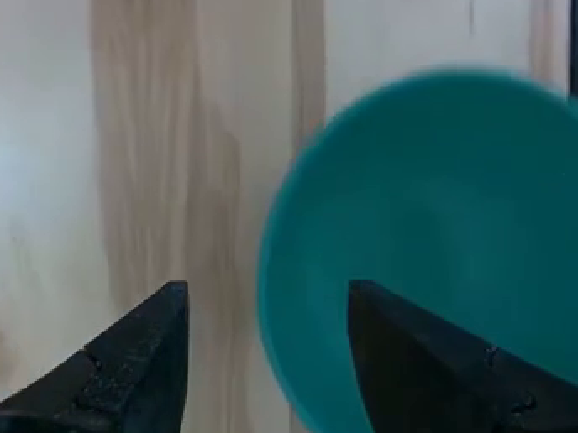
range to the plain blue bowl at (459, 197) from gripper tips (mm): 178
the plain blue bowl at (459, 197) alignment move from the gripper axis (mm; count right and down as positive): [102, 25]
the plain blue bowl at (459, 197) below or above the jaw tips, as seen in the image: above
